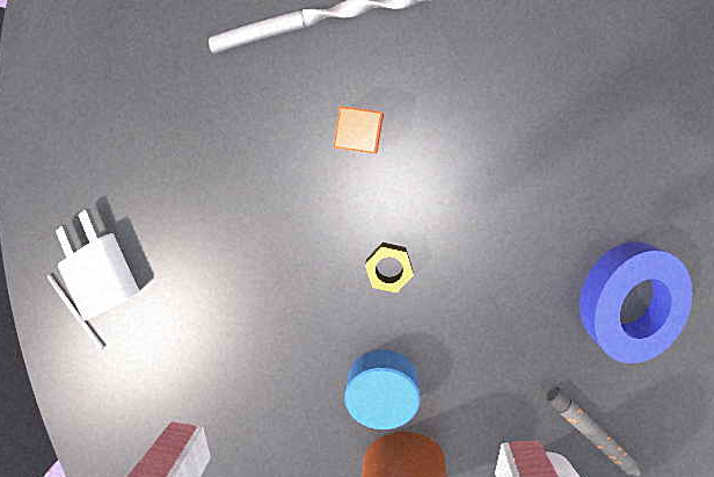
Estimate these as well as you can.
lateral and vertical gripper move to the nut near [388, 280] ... right: 0.009 m / up: 0.018 m
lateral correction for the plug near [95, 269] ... left
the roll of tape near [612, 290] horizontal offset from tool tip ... right: 0.115 m
